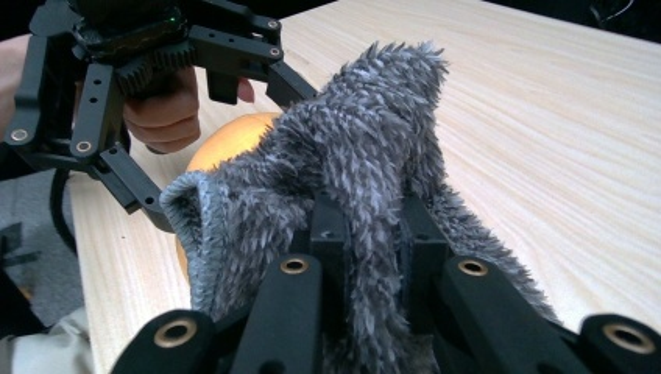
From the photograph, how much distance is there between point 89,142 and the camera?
0.458 feet

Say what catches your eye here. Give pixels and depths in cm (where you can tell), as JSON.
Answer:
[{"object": "orange ball", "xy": [234, 136]}, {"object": "grey fuzzy cloth", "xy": [367, 133], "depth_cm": 8.5}]

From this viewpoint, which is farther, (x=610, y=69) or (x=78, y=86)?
(x=610, y=69)

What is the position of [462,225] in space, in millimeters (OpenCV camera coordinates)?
(39, 12, 101)

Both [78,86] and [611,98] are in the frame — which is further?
[611,98]

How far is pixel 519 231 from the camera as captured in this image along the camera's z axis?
0.23 meters

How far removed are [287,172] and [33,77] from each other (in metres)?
0.14

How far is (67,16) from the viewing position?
0.16 m

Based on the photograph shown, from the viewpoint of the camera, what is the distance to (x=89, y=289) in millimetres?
226

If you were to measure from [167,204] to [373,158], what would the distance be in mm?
58

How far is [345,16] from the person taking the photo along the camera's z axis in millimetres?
539

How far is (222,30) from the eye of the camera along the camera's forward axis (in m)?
0.20

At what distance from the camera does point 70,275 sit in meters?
1.06

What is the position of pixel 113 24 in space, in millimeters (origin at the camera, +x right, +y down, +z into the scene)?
(-107, -80, 165)

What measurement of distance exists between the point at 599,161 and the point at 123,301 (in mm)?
360

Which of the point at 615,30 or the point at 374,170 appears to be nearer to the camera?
the point at 374,170

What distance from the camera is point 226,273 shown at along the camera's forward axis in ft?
0.29
